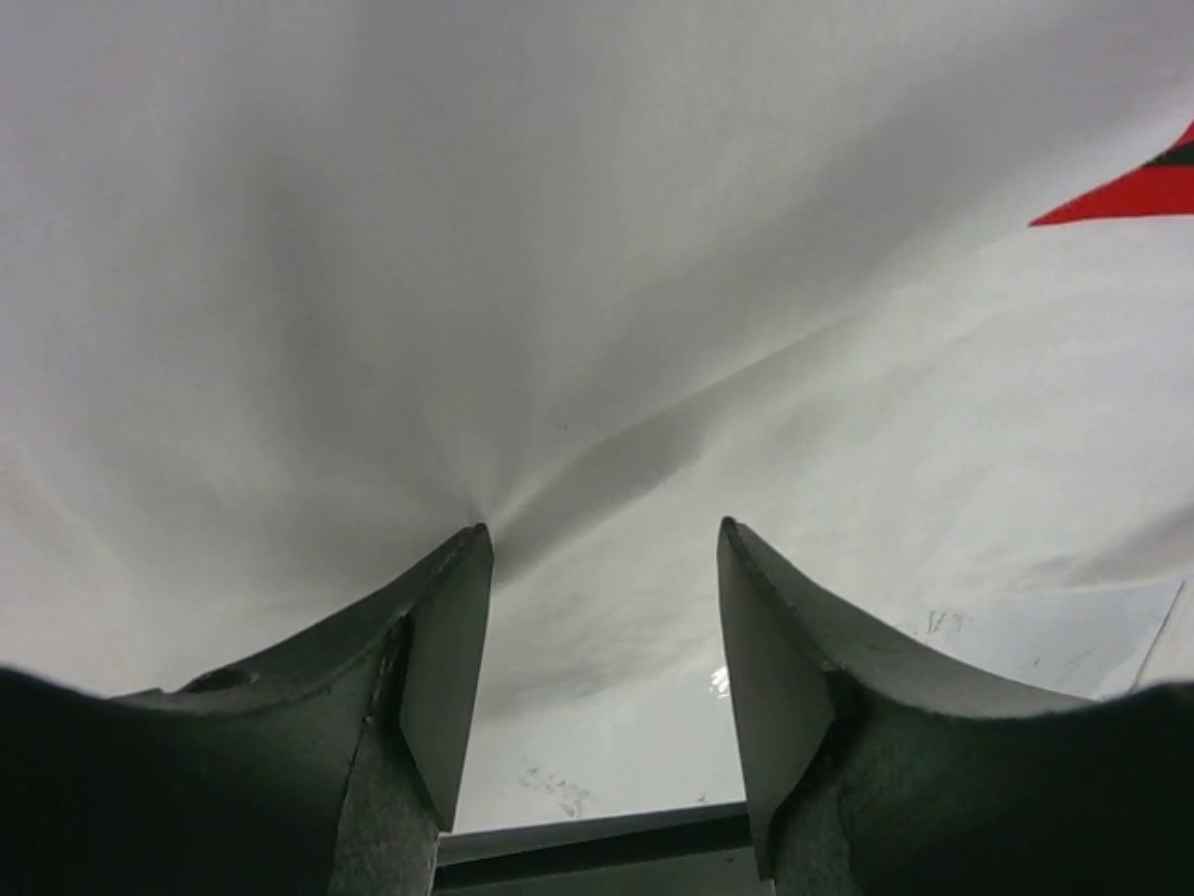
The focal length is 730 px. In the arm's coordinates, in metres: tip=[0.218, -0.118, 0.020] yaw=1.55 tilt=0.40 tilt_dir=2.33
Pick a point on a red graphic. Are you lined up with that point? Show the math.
Red graphic: pixel (1159, 187)
Going straight down, the gripper lands at: (585, 508)
Error right in the picture: about 0.128 m
Error up in the picture: about 0.058 m
Picture right, in the arm's axes = (cos(yaw), sin(yaw)) = (cos(1.55), sin(1.55)) = (0.021, 1.000)
Picture up, in the arm's axes = (-sin(yaw), cos(yaw)) = (-1.000, 0.021)
Move = error right * picture right + error up * picture up = 0.128 * (0.021, 1.000) + 0.058 * (-1.000, 0.021) = (-0.055, 0.129) m
Target = tip + move = (0.218, -0.118) + (-0.055, 0.129) = (0.163, 0.011) m
Distance to move = sqrt((-0.055)^2 + 0.129^2) = 0.140 m
Lined up (within 0.02 m)? 0.140 >= 0.02, so no
